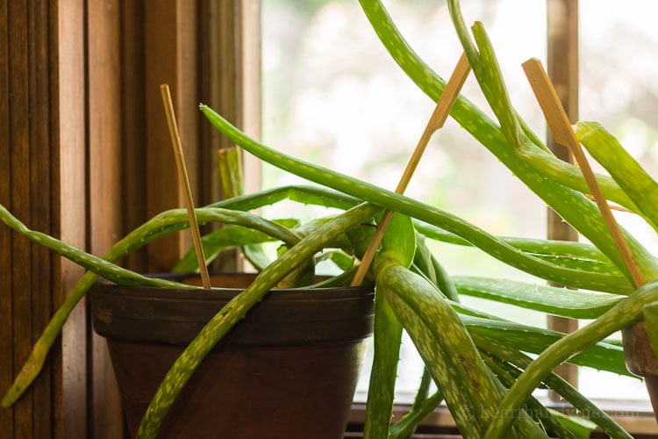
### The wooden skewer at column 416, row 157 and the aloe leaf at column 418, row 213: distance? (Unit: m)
0.032 m

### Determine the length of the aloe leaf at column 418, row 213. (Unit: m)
0.251 m

